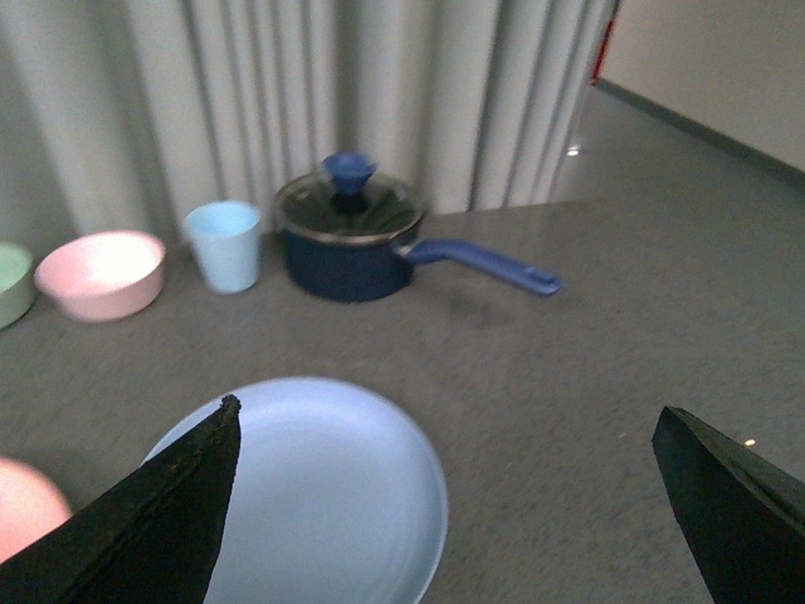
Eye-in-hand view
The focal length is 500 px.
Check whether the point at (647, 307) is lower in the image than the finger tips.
no
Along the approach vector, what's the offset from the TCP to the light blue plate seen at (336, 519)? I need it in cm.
15.9 cm
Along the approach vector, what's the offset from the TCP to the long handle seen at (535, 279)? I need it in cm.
33.5 cm
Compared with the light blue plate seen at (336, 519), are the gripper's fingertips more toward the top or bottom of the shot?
top
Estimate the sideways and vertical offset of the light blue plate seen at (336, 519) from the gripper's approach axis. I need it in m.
left 0.056 m and down 0.242 m
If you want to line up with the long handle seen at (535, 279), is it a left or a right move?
right
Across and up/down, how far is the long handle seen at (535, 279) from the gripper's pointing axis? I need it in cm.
right 11.2 cm and down 13.8 cm
